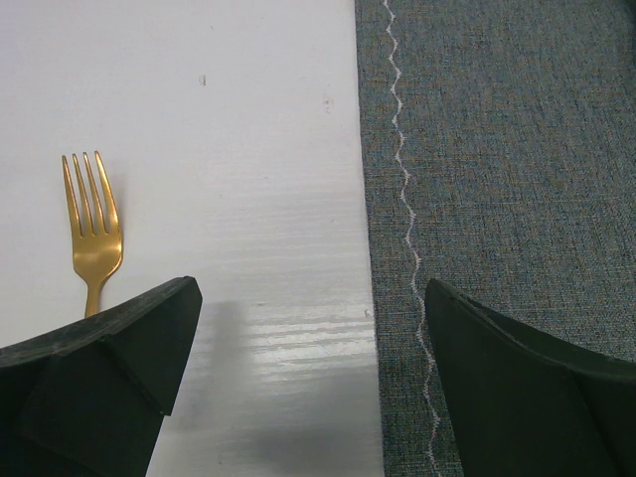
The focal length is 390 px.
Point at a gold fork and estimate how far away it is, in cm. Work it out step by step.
Position in the image: (97, 252)
Opposite edges: (72, 236), (120, 230)
Apparent size = √((120 − 72)² + (236 − 230)²) = 48 px
Real size ≈ 2.5 cm
Depth = focal length × real size ÷ apparent size = 390 × 2.5 ÷ 48 = 20.3 cm
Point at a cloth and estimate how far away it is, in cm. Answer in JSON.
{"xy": [498, 103], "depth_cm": 21.8}
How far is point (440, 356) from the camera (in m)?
0.132
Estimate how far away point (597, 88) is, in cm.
21.8
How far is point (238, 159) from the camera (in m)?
0.214
